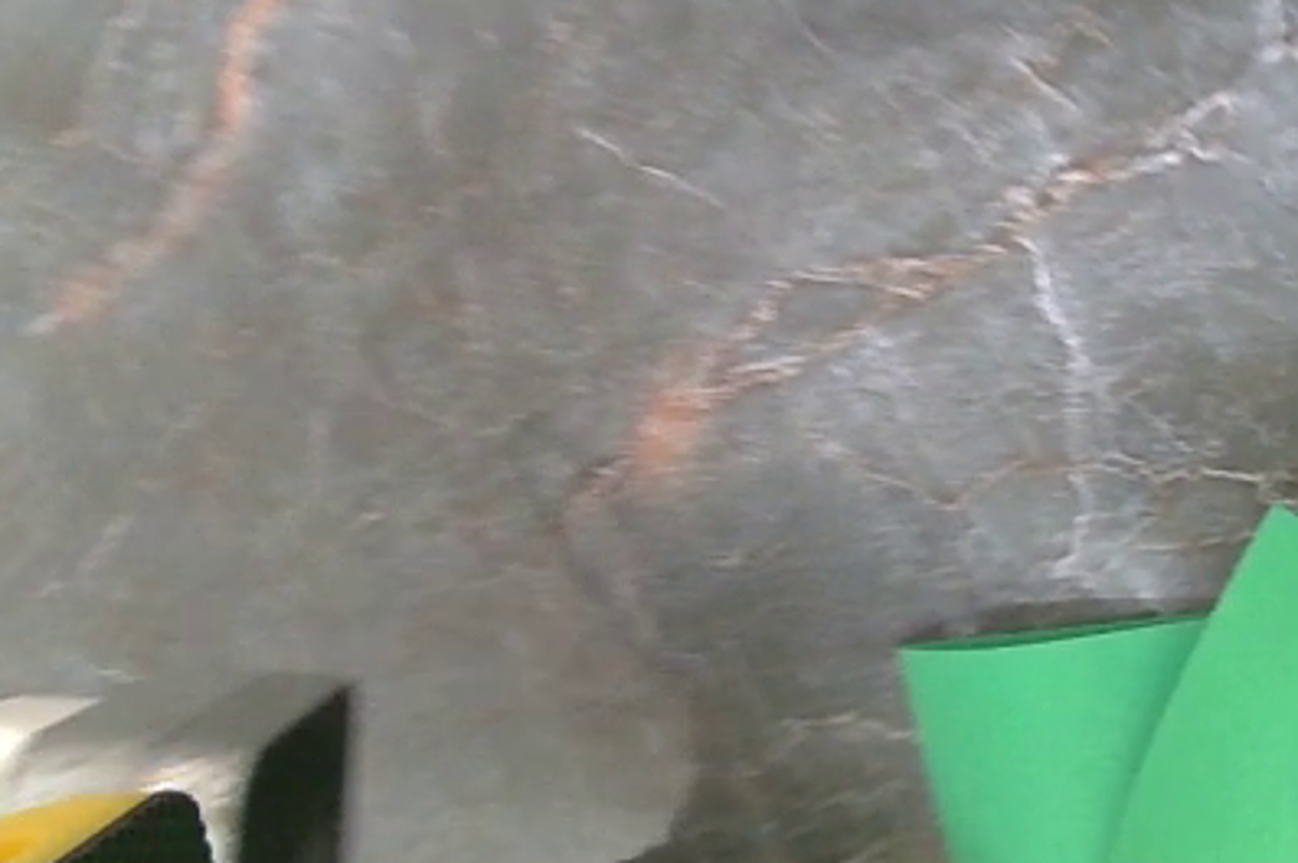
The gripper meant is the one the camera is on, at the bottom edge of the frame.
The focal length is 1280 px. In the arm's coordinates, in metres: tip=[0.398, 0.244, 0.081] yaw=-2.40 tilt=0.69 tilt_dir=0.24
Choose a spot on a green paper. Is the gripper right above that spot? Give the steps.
Green paper: at (1211, 815)
Spot straight below the gripper: (1149, 632)
Error right in the image ~ 0.010 m
Error up in the image ~ -0.016 m
Image right, in the arm's axes = (cos(yaw), sin(yaw)) = (cos(-2.40), sin(-2.40)) = (-0.737, -0.675)
Image up, in the arm's axes = (-sin(yaw), cos(yaw)) = (0.675, -0.737)
Move = error right * image right + error up * image up = 0.010 * (-0.737, -0.675) + (-0.016) * (0.675, -0.737) = (-0.018, 0.005) m
Goal = tip + move = (0.398, 0.244) + (-0.018, 0.005) = (0.380, 0.249) m
Distance to move = sqrt((-0.018)**2 + 0.005**2) = 0.019 m
Lined up (within 0.02 m)? 0.019 < 0.02, so yes
